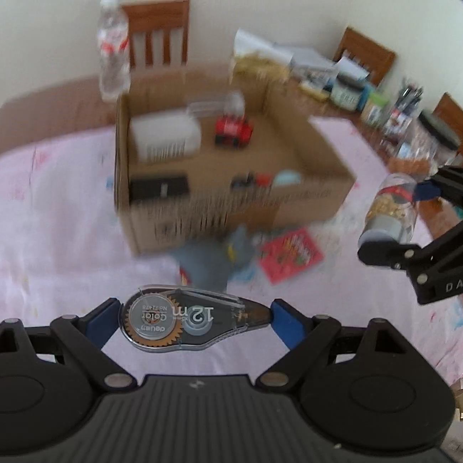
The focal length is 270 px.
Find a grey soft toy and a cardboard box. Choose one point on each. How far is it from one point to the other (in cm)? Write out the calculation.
Grey soft toy: at (208, 263), depth ≈ 23.1 cm
Cardboard box: at (285, 140), depth ≈ 37.6 cm
Gap in the image plane ≈ 21.6 cm
Depth gap = 37.6 - 23.1 = 14.5 cm
Straight-line distance = √(gap in the image plane² + depth gap²) = √(21.6² + 14.5²) = 26.0 cm
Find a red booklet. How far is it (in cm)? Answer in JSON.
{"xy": [291, 253], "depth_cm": 27.4}
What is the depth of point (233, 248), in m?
0.239
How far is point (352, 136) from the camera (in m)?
0.434
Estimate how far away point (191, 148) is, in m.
0.332
